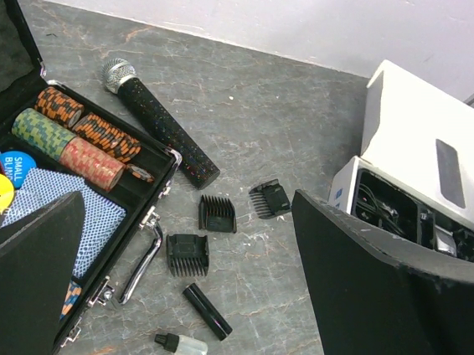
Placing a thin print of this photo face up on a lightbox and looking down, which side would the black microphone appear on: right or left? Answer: left
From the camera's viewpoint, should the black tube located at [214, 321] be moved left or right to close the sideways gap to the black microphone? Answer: left
